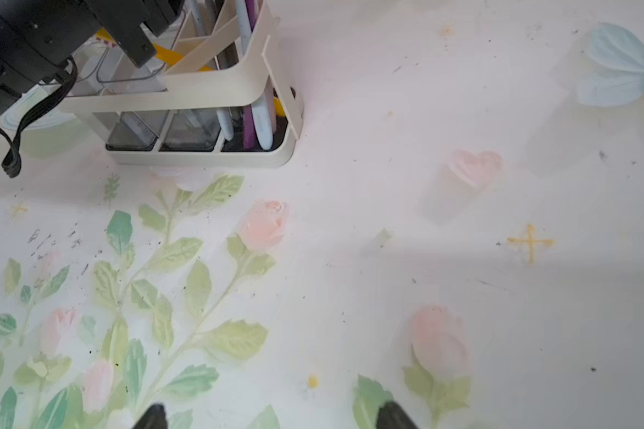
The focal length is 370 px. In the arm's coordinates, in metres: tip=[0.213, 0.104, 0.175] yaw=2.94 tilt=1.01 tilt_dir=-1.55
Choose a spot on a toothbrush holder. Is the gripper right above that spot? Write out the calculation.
Toothbrush holder: pixel (211, 83)
Spot straight below the gripper: (362, 423)
Offset right in the image: about -0.076 m
Offset up in the image: about 0.208 m
Image right, in the arm's axes = (cos(yaw), sin(yaw)) = (cos(2.94), sin(2.94)) = (-0.980, 0.200)
Image up, in the arm's axes = (-sin(yaw), cos(yaw)) = (-0.200, -0.980)
Move = offset right * image right + offset up * image up = -0.076 * (-0.980, 0.200) + 0.208 * (-0.200, -0.980) = (0.033, -0.219) m
Target = tip + move = (0.213, 0.104) + (0.033, -0.219) = (0.246, -0.115) m
Distance to move = sqrt(0.033^2 + (-0.219)^2) = 0.221 m
Lined up (within 0.02 m)? 0.221 >= 0.02, so no
